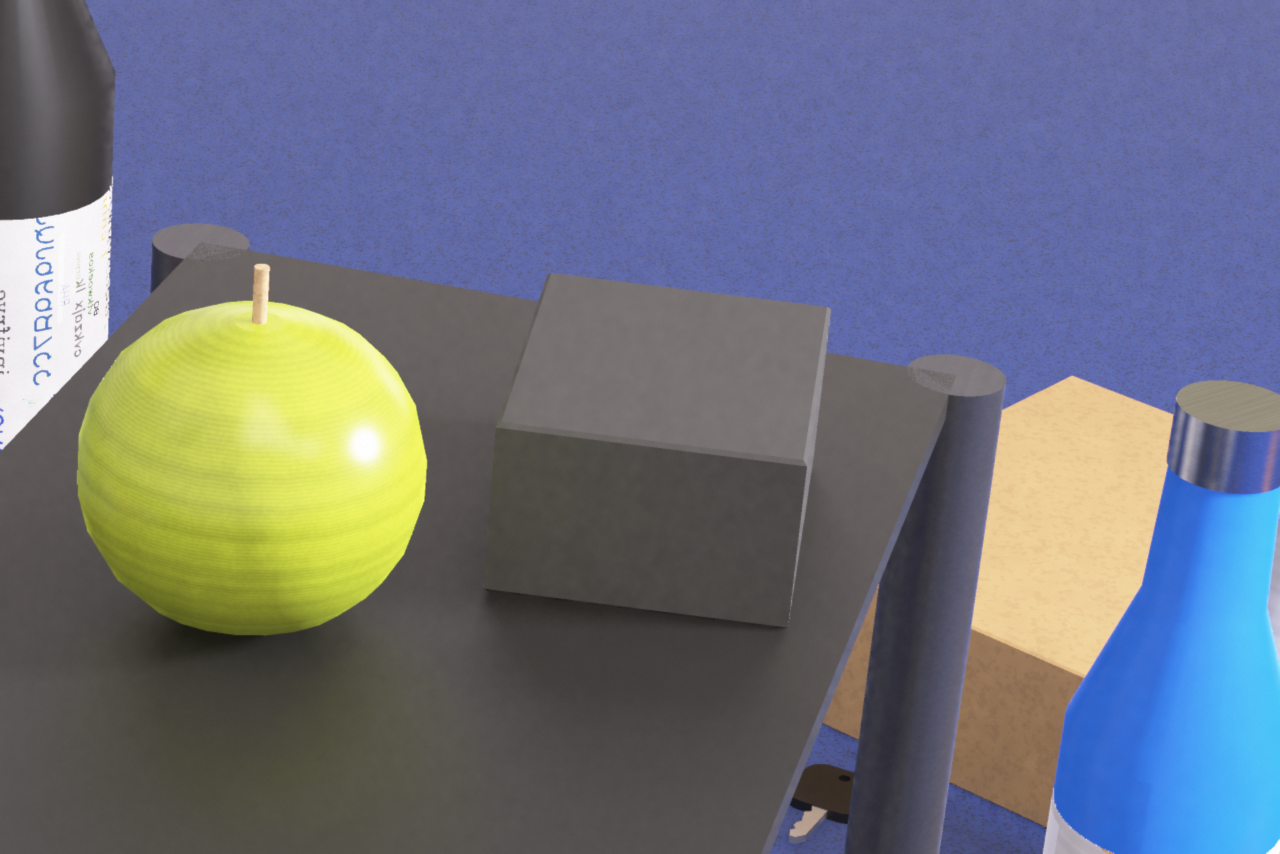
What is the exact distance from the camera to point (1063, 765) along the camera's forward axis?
3.168 feet

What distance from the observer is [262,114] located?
66.87 inches

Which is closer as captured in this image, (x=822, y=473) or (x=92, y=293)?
(x=822, y=473)

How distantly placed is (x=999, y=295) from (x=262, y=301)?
3.193 feet

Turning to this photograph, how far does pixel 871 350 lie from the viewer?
151.7 cm

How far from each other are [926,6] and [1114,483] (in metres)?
0.677

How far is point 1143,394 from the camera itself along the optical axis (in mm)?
1502

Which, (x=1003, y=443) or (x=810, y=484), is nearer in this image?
(x=810, y=484)

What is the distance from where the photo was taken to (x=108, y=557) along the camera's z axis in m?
0.637

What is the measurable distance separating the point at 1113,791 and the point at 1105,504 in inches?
13.11

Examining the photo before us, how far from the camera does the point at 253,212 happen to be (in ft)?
5.224

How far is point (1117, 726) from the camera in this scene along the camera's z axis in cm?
94.6

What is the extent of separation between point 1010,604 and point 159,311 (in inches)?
19.10

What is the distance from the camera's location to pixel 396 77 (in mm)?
1758

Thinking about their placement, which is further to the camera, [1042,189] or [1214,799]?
[1042,189]

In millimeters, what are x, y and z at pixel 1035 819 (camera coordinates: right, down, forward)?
(125, 124, 1188)

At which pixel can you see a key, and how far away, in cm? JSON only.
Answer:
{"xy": [821, 799], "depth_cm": 118.4}

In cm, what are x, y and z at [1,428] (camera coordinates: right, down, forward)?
(-20.5, 0.0, 120.4)
